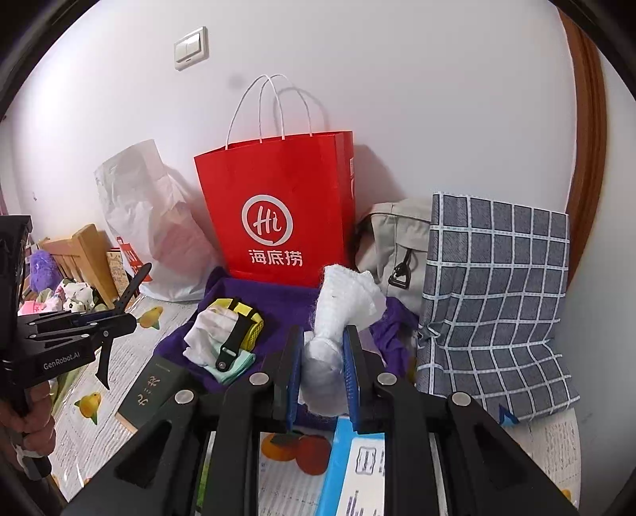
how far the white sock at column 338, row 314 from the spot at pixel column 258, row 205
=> Roughly 27.4 centimetres.
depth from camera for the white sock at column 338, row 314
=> 12.1 centimetres, roughly.
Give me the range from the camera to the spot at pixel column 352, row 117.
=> The depth is 35.3 centimetres.
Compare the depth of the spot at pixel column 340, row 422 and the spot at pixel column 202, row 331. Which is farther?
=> My answer is the spot at pixel column 202, row 331.
